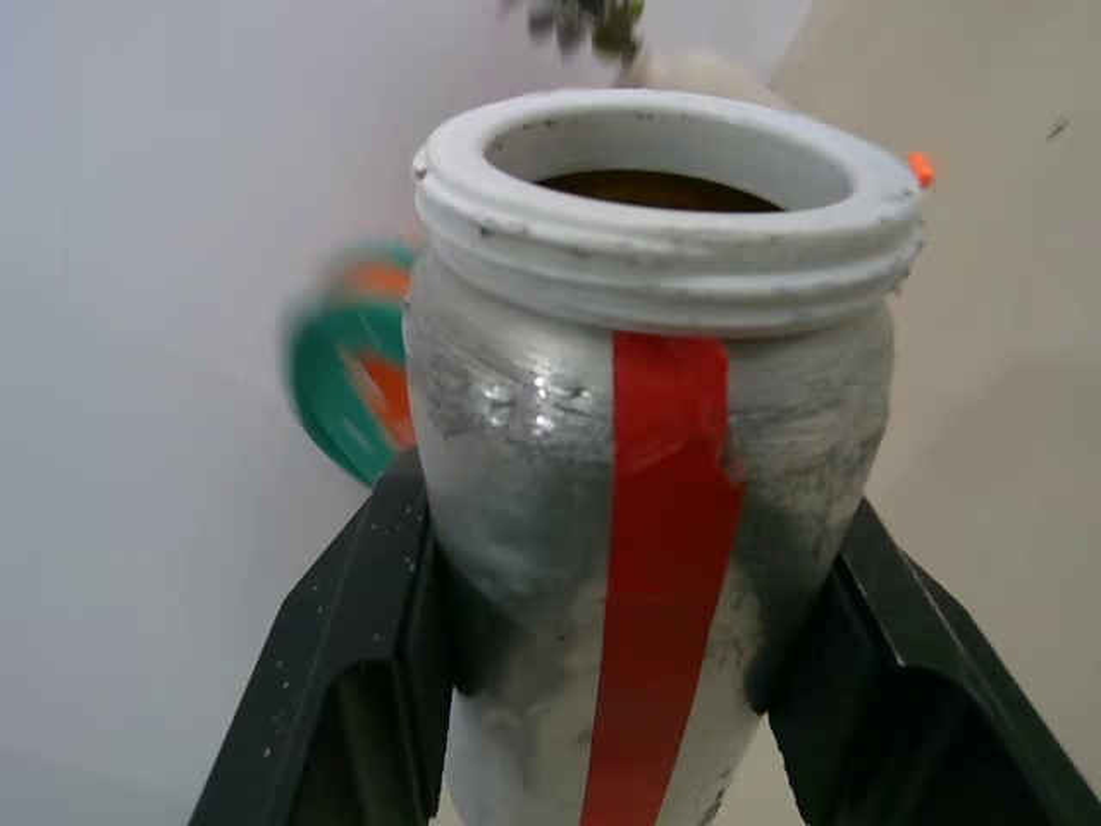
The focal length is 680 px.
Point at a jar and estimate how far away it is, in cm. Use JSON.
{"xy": [661, 501], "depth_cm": 5.5}
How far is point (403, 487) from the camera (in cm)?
7.3
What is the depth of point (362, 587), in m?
0.06
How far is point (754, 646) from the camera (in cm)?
6.5
